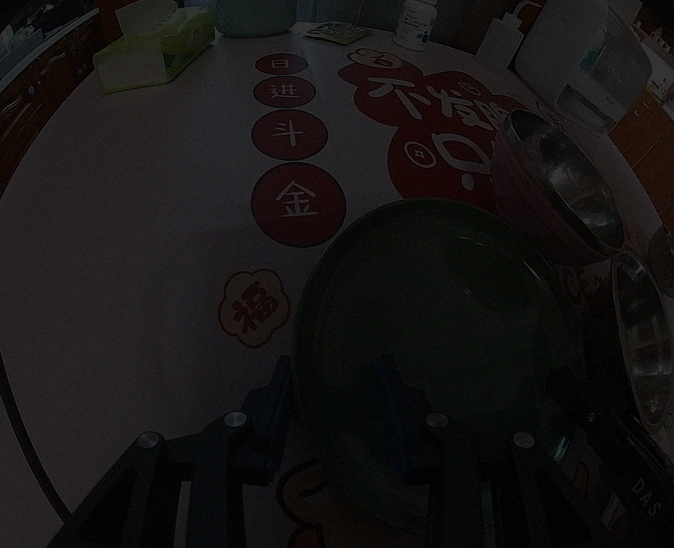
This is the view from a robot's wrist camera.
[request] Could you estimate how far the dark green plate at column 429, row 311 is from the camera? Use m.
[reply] The dark green plate at column 429, row 311 appears at a camera distance of 0.140 meters.
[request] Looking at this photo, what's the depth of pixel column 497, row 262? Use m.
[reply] From the look of it, pixel column 497, row 262 is 0.158 meters from the camera.
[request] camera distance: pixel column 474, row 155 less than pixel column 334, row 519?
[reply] No.
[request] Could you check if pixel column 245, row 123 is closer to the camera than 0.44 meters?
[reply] Yes.
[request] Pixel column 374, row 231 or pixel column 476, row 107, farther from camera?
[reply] Comparing pixel column 476, row 107 and pixel column 374, row 231, the more distant object is pixel column 476, row 107.
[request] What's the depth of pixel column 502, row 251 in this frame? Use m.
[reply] From the lens, pixel column 502, row 251 is about 0.160 meters away.
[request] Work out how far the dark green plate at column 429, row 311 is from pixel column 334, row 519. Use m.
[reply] Going straight from the dark green plate at column 429, row 311 to pixel column 334, row 519 covers 0.110 meters.
